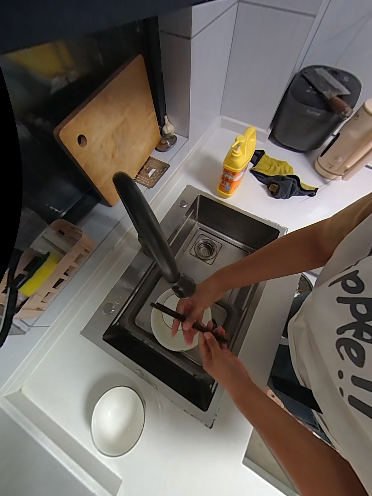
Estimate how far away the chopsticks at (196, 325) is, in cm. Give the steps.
Opposite edges: (152, 302), (227, 343)
Physical size ~ 20.5 cm
Size in pixels = sqrt((227 - 152)**2 + (343 - 302)**2) = 85 px
Focal length ~ 170 px
Depth = focal length * physical size / size in pixels = 170 * 20.5 / 85 = 41.0 cm
